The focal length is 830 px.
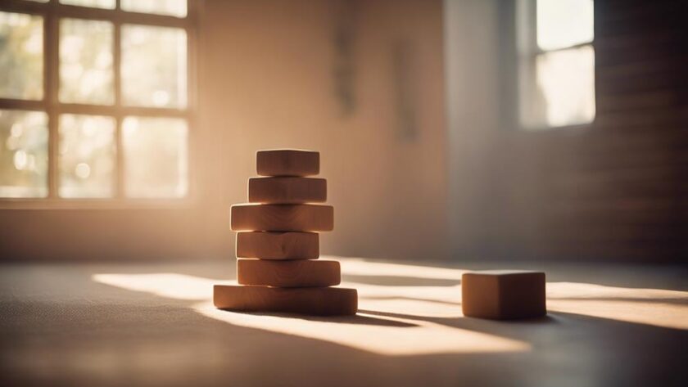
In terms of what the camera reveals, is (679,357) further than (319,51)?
No

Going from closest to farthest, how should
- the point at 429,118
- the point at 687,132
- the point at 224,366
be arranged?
the point at 224,366 < the point at 687,132 < the point at 429,118

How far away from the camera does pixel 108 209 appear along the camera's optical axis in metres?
8.59

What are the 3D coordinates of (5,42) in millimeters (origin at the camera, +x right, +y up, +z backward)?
(-3425, 1532, -8375)

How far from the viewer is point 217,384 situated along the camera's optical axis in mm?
2029

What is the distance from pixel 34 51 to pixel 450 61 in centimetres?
429

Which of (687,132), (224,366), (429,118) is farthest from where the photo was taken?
(429,118)

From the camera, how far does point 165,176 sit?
897 centimetres

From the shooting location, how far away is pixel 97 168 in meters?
8.68

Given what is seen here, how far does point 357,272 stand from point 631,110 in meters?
3.07

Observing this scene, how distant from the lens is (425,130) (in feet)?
28.3

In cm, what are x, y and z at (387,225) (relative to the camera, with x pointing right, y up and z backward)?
(46, -34, -891)

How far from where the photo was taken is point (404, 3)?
28.9 ft

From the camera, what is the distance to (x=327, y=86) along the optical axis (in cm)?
939

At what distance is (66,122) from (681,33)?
19.7 feet

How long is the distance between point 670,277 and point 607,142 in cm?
246

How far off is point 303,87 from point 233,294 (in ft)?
18.9

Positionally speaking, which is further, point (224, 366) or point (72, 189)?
point (72, 189)

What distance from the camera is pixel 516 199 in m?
8.70

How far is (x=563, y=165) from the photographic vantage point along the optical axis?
26.9 ft

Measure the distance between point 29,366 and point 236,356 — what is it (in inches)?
22.7

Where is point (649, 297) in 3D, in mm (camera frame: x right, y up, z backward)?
(1561, -531, -4227)

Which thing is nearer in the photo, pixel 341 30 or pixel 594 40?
pixel 594 40
